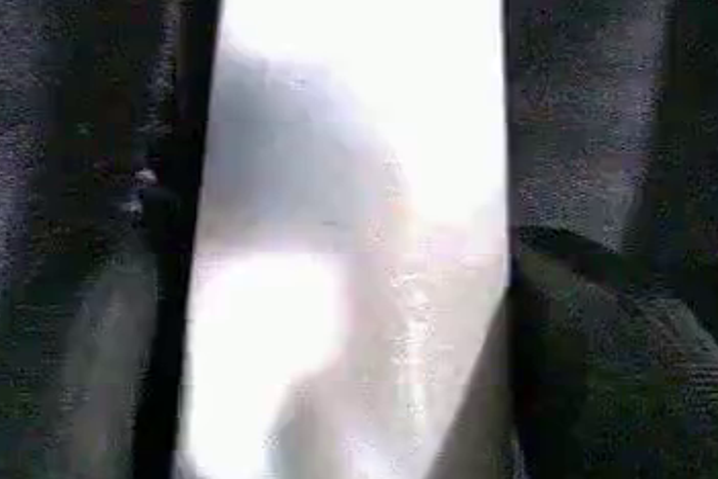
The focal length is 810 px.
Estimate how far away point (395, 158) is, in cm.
9.1
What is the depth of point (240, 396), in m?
0.085
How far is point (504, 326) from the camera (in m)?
0.090
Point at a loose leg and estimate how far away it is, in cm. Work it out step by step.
Location: (352, 7)
Endpoints: (201, 188), (506, 188)
Span in pixels = 506 − 201 = 305 px
Physical span ≈ 3.5 cm
Distance = focal length × physical span ÷ span in pixels = 810 × 3.5 ÷ 305 = 9.3 cm
